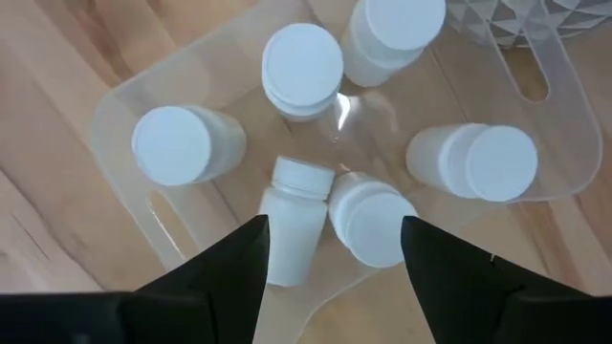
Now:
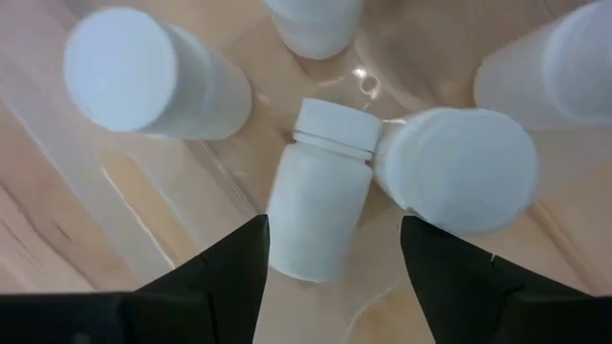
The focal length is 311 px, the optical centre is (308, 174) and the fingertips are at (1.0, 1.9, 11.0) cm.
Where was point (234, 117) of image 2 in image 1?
[234, 161]
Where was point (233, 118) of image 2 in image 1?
[233, 162]
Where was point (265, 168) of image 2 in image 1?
[251, 197]
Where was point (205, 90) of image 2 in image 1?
[224, 154]
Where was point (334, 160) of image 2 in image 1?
[300, 202]
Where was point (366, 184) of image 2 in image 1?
[323, 217]
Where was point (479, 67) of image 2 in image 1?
[413, 137]
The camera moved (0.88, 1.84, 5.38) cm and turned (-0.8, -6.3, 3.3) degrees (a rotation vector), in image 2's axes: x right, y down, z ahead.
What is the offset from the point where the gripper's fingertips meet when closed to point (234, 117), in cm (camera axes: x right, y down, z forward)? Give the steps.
Same point in image 1: (234, 161)
Lens distortion: small
Without the rotation = (234, 161) rotated by (0.8, 6.3, -3.3) degrees = (269, 160)
Disparity in y = 160 - 117 = 43 px
Pixels from centre = 160 - 174 = -14 px
Depth = (focal length * move down - pixels from centre * move ahead) / disparity = (311 * 1.84 - (-14) * 5.38) / 43 = (572.24 - (-75.32)) / 43 = 647.56 / 43 = 15.1 cm
Right of the camera = (x - centre x) * depth / focal length = (234 - 308) * 15.1 / 311 = -3.6 cm
Down from the camera = (y - centre y) * depth / focal length = (117 - 174) * 15.1 / 311 = -2.8 cm
From the fingertips = (right, down, depth) - fingertips = (-3.6, -2.8, 15.1) - (1.0, 1.9, 11.0) = (-4.6, -4.7, 4.1) cm
Would closing now pinch that exact spot? no
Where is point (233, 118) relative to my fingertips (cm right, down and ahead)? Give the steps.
Same point in image 1: (233, 162)
Lens distortion: small
Without the rotation = (233, 162) rotated by (0.8, 6.3, -3.3) degrees = (268, 161)
Disparity in y = 161 - 118 = 43 px
Pixels from centre = 161 - 174 = -13 px
Depth = (focal length * move down - pixels from centre * move ahead) / disparity = (311 * 1.84 - (-13) * 5.38) / 43 = (572.24 - (-69.94)) / 43 = 642.18 / 43 = 14.9 cm
Right of the camera = (x - centre x) * depth / focal length = (233 - 308) * 14.9 / 311 = -3.6 cm
Down from the camera = (y - centre y) * depth / focal length = (118 - 174) * 14.9 / 311 = -2.7 cm
From the fingertips = (right, down, depth) - fingertips = (-3.6, -2.7, 14.9) - (1.0, 1.9, 11.0) = (-4.6, -4.6, 3.9) cm
Would closing now pinch that exact spot? no
